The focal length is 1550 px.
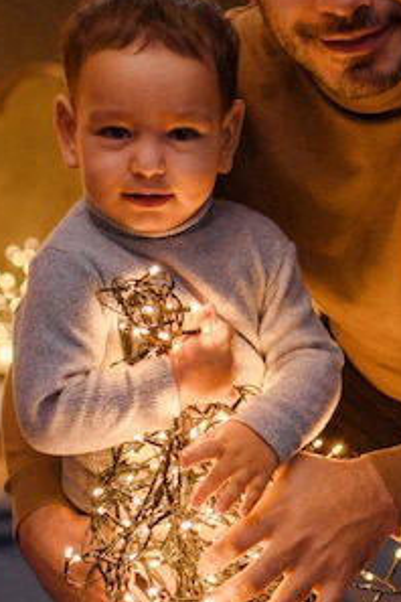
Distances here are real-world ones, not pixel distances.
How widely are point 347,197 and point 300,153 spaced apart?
0.22ft

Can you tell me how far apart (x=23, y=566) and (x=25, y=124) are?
1.11m

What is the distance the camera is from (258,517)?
1390 mm

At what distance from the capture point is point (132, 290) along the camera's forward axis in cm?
139

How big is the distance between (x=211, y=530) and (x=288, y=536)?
0.24 ft

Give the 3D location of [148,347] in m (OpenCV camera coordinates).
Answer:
(-0.05, 0.04, 1.40)

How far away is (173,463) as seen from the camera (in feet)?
4.55

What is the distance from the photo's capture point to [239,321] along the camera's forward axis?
4.84 ft

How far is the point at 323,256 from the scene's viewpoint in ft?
5.60

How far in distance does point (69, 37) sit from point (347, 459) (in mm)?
496

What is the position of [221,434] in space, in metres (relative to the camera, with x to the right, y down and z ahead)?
(0.02, 0.12, 1.36)

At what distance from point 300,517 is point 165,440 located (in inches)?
5.6

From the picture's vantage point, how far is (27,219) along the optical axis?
3165 mm

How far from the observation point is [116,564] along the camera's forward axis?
138 centimetres

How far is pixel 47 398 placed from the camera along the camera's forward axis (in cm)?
140

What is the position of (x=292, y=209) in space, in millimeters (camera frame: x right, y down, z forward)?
(99, -98, 1672)

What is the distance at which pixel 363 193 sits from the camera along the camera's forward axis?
163 cm

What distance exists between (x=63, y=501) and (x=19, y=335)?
9.4 inches
